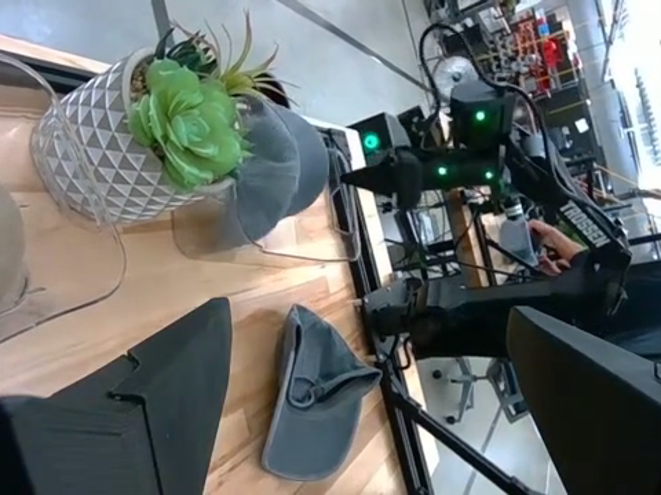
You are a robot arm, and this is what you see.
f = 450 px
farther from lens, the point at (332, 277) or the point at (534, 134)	the point at (332, 277)
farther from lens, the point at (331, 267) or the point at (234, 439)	the point at (331, 267)
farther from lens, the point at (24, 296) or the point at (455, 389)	the point at (455, 389)
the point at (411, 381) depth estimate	92.0 cm
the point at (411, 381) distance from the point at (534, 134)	57.1 cm
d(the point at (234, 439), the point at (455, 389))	320.4 cm
